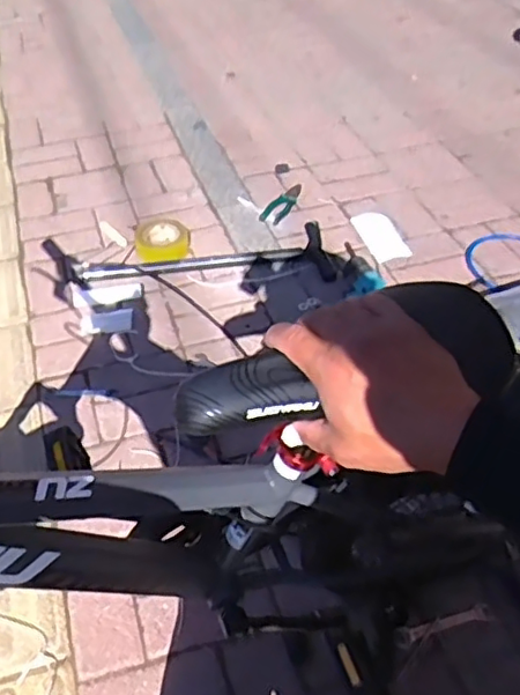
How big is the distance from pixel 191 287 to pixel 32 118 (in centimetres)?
96.7

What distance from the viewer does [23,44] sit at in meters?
2.44

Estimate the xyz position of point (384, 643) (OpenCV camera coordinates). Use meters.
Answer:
(0.146, 0.352, 0.823)

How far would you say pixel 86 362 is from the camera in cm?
135.1

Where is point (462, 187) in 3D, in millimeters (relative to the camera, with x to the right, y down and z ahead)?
(503, -399, 1751)

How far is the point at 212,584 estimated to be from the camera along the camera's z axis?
28.39 inches

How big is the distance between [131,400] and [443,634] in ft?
2.15

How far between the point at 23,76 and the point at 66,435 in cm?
189.6

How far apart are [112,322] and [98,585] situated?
2.761 feet

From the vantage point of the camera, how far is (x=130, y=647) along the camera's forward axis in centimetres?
95.5

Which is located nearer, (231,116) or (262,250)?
(262,250)

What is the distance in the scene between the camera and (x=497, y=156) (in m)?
1.82

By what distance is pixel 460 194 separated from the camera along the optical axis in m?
1.73

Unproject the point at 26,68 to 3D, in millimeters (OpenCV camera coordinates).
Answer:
(-812, -965, 2302)

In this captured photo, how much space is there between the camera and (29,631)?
0.96 meters

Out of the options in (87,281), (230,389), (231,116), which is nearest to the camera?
(230,389)

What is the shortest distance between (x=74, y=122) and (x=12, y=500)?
1770 millimetres

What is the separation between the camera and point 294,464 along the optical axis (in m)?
0.58

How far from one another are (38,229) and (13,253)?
11.7cm

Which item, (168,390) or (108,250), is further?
(108,250)

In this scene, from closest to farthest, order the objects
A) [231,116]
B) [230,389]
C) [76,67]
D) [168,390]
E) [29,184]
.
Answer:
[230,389] → [168,390] → [29,184] → [231,116] → [76,67]

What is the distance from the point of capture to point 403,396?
45.5 centimetres

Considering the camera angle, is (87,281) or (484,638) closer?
(484,638)
